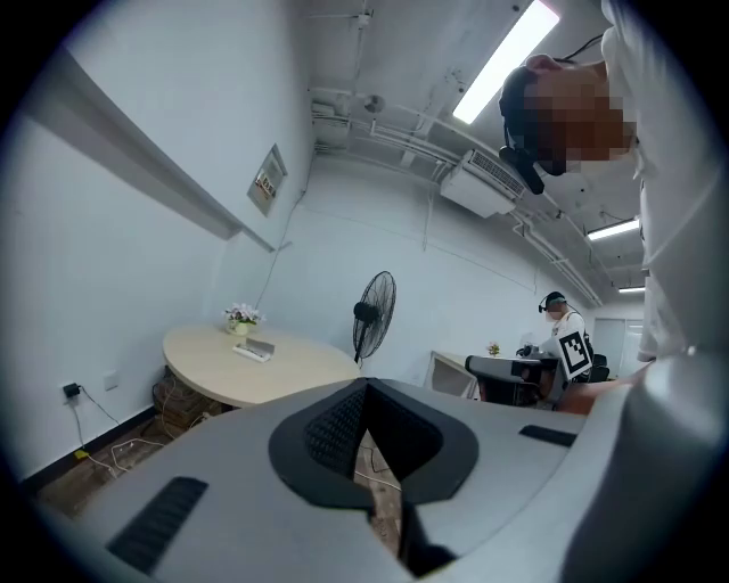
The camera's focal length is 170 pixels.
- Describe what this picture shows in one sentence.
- A wide-angle view from a gripper shows a white-walled room with a table, a standing fan and two people wearing headgear, one close to the camera and one seated in the background.
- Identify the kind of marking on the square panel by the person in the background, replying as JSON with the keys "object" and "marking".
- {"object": "square panel", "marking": "black-and-white blocky fiducial marker"}
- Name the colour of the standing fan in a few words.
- Black
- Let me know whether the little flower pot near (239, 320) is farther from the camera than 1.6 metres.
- no
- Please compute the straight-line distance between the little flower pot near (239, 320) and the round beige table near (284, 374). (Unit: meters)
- approximately 0.45 metres
